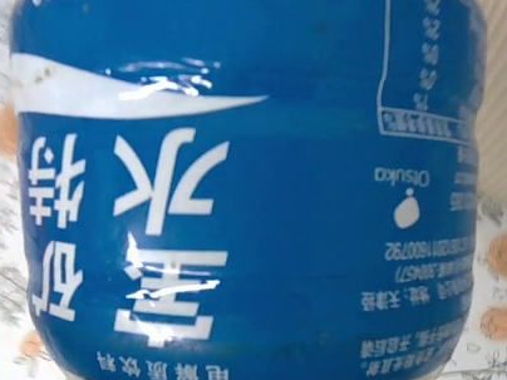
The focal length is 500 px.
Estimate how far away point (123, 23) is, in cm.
4.6
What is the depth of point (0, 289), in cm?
30.9
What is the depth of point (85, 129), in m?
0.049
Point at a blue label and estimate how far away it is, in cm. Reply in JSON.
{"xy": [247, 154], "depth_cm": 4.5}
